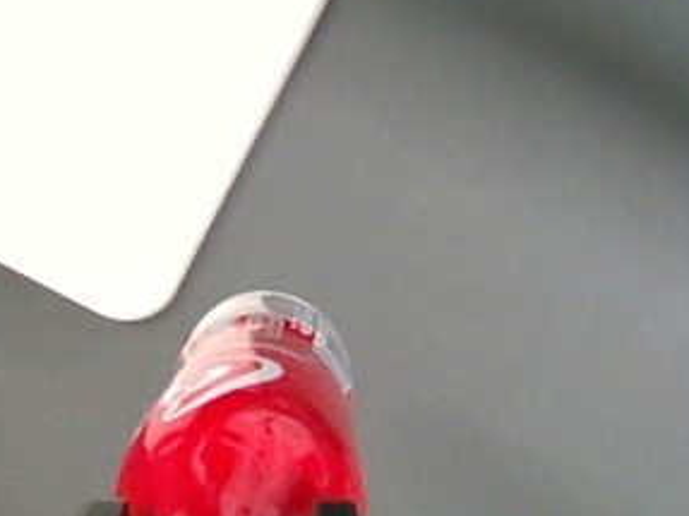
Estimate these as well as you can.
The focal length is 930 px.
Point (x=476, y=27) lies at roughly 22.5 in from the camera.
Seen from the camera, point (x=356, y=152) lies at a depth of 22.7 in.
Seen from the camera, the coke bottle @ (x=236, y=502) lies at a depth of 6.0 in.
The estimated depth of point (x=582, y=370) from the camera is 24.0 in.
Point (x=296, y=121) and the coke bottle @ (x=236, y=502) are 17.2 in apart.
